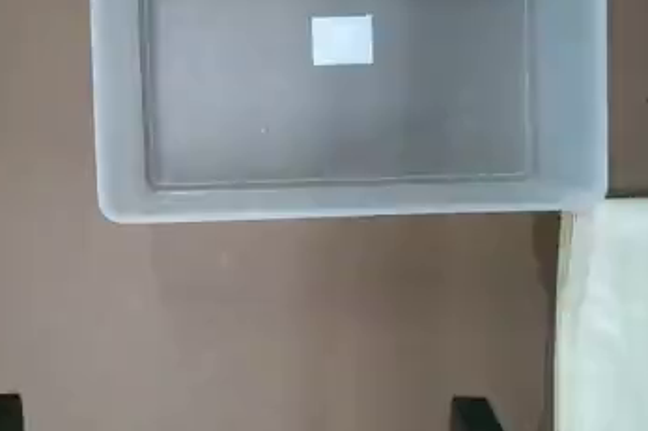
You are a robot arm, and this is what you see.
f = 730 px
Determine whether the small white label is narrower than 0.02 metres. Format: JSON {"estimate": false}
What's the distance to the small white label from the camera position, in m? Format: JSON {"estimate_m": 0.554}
